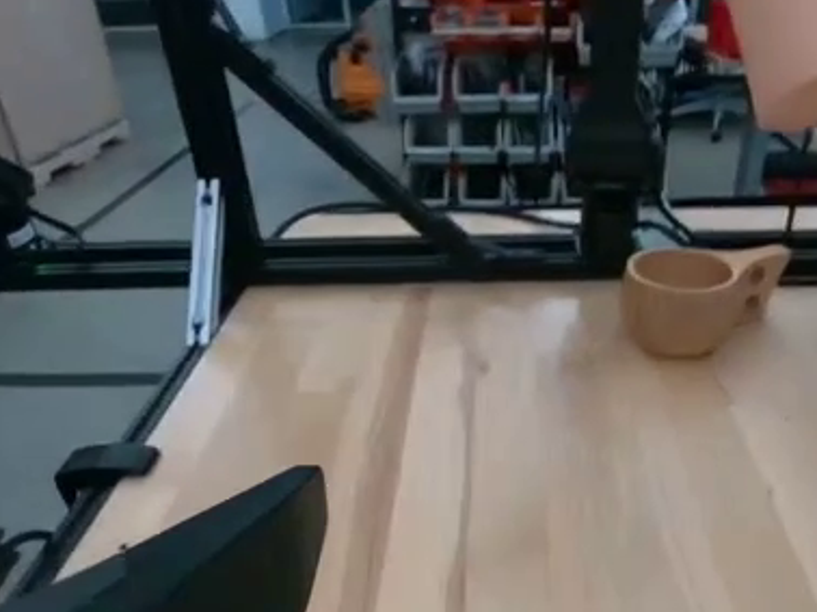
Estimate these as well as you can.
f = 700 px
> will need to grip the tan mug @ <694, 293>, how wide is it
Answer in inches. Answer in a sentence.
In reality, the tan mug @ <694, 293> is 3.4 in wide.
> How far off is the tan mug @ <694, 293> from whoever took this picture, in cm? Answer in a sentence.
The tan mug @ <694, 293> has a depth from the camera of 53.1 cm.
